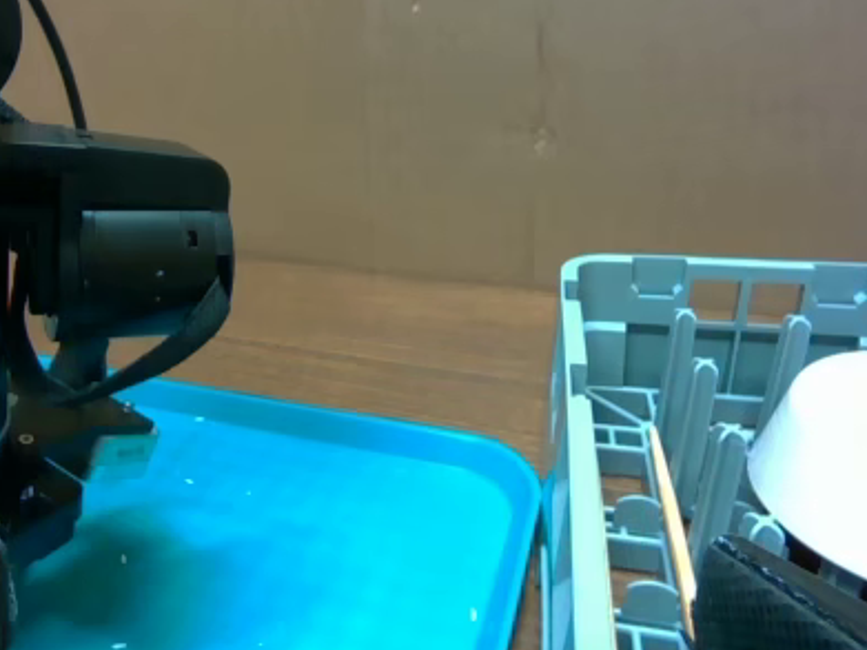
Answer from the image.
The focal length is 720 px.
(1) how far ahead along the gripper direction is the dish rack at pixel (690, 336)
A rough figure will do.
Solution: 28 centimeters.
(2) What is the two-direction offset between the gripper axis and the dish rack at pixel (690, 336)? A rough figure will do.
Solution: Right by 18 centimeters, then down by 11 centimeters.
